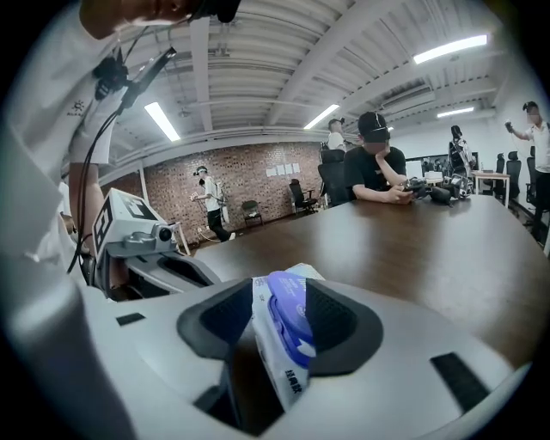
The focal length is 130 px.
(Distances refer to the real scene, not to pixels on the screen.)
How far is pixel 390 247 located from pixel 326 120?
456.6 centimetres

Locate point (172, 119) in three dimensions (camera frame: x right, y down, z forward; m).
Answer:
(-2.268, -2.134, 1.967)

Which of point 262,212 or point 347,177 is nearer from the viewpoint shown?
point 347,177

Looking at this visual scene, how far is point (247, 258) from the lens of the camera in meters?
0.331

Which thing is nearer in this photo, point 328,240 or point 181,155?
point 328,240

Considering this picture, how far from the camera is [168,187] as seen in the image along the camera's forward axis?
9.028 feet

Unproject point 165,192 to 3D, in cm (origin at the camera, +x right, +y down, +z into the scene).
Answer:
(-286.8, -63.5, 273.1)

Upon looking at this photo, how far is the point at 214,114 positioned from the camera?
2.401 m

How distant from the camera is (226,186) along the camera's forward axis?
3331 mm

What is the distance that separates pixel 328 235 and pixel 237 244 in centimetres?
30.4

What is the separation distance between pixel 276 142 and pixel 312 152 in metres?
1.398

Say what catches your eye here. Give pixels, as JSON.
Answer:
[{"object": "pack", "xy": [277, 361]}]

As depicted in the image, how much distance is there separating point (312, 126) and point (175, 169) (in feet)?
13.931

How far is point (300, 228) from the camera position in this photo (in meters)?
0.477

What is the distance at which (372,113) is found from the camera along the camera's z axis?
0.497 metres

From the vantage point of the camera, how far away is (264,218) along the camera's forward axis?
150.44 inches

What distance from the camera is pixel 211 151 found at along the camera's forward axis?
307.2 centimetres

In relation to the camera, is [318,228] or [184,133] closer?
[318,228]
